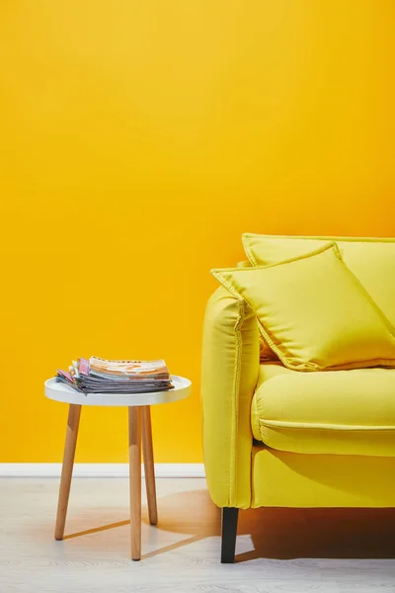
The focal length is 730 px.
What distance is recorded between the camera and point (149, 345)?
298cm

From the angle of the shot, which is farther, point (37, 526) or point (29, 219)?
point (29, 219)

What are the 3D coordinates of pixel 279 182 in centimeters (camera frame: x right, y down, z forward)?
(34, -46, 298)

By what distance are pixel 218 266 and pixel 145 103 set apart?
721 millimetres

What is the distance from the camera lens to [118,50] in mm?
2947

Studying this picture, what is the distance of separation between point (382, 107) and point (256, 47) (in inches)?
22.2

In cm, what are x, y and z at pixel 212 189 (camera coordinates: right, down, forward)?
(6, -44, 298)

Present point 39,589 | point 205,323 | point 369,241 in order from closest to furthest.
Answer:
point 39,589 < point 205,323 < point 369,241

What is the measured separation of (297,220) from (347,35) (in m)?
0.77

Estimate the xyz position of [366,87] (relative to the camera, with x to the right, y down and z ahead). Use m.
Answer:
(0.68, -0.84, 2.96)

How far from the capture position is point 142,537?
2303 millimetres

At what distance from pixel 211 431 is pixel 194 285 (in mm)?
1012

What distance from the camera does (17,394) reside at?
297 centimetres

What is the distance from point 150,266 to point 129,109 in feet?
2.10

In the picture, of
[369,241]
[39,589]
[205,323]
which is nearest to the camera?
[39,589]

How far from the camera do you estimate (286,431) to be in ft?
6.49

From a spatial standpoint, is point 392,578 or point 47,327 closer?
point 392,578

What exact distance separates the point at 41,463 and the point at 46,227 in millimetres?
955

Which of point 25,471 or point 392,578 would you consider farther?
point 25,471

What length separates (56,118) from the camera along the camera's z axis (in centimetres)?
295

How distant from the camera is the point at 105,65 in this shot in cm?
295

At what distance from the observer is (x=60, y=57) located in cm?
294

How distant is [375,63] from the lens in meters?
2.95
